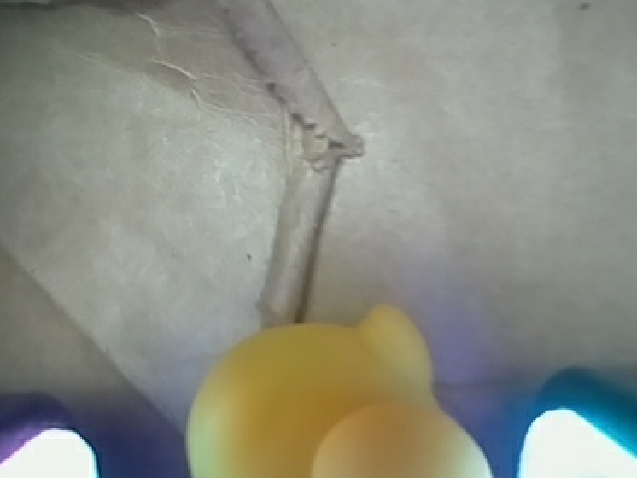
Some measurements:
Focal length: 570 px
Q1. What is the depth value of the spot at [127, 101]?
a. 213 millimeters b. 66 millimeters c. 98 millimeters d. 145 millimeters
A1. c

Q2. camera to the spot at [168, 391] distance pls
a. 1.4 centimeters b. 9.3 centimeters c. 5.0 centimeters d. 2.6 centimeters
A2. b

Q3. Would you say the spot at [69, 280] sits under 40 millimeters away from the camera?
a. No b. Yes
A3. a

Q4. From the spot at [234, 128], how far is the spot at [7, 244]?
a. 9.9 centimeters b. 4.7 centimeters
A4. b

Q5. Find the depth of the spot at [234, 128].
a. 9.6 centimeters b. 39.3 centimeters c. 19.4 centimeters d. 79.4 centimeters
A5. a

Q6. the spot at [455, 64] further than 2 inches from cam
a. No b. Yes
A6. b

